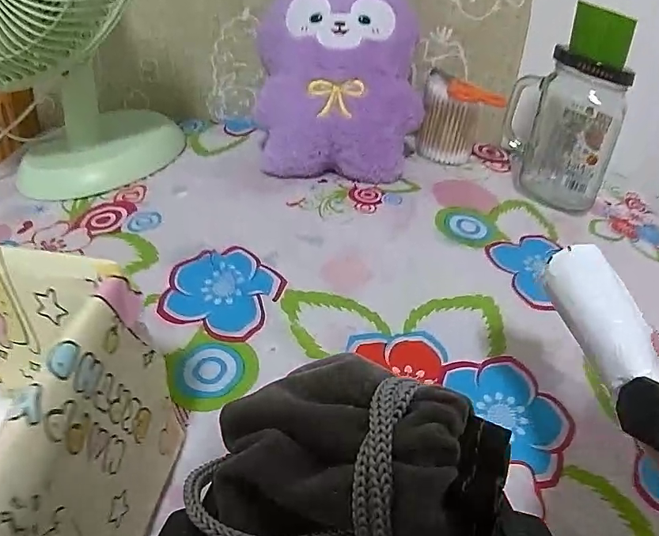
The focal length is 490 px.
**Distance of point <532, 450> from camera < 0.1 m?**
No.

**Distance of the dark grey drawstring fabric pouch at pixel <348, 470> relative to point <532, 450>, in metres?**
About 0.158 m, straight-line.

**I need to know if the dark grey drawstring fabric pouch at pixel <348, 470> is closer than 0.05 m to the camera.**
No.

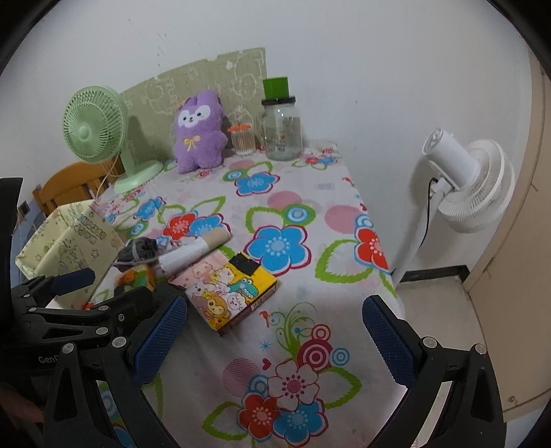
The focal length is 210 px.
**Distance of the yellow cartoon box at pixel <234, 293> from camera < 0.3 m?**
Yes.

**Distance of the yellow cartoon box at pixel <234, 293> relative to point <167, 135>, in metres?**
About 0.594 m, straight-line.

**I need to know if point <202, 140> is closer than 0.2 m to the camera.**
No.

